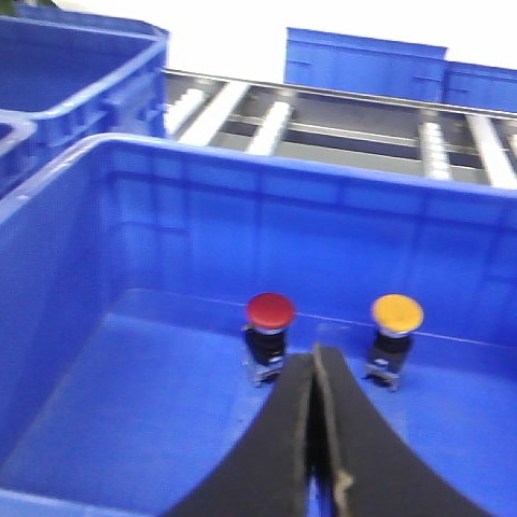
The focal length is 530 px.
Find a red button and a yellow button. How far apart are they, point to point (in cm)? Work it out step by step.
Red button: at (269, 309), depth: about 41.6 cm
Yellow button: at (396, 312), depth: about 41.9 cm
Difference in the image plane: about 10.0 cm
Depth difference = 41.9 - 41.6 = 0.3 cm
Total distance = sqrt(difference in the image plane^2 + depth difference^2) = sqrt(10.0^2 + 0.3^2) = 10.0 cm
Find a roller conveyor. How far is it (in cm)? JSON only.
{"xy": [413, 142], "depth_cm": 109.8}
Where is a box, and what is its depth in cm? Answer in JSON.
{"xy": [116, 268], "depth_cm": 49.8}
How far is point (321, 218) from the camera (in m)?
0.455
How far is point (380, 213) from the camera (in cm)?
44.6
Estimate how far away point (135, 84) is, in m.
0.625
